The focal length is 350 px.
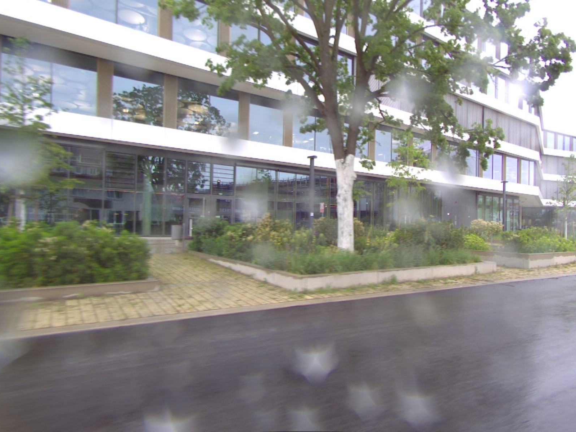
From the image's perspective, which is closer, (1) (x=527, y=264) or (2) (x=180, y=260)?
(2) (x=180, y=260)

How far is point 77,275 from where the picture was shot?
6.68 meters

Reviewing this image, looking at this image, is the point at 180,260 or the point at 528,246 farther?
the point at 528,246

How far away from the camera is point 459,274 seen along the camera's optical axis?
31.2 feet

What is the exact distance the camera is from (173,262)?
1030cm

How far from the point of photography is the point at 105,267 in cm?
671

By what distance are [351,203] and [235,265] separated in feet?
14.3

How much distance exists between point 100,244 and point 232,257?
166 inches

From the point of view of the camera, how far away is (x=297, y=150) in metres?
25.4

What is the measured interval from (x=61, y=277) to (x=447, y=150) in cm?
1177

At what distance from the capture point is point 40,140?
1044 centimetres

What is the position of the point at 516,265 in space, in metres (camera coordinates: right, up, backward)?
(7.89, -1.66, -11.86)

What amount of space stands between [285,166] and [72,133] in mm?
13023

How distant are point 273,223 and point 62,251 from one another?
8789mm

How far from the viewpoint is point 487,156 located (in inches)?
445

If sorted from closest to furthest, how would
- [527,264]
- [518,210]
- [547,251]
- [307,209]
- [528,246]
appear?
[527,264]
[547,251]
[528,246]
[307,209]
[518,210]

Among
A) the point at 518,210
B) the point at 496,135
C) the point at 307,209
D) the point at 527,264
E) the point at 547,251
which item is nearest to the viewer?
the point at 496,135

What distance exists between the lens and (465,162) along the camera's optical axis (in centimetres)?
1207

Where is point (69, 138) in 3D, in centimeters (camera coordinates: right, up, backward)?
(-1142, 391, -1923)

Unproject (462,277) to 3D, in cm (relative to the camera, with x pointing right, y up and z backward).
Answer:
(452, -154, -896)

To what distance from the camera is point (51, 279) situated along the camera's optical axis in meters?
6.63

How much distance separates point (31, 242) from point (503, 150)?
4489cm

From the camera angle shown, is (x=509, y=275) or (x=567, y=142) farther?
(x=567, y=142)
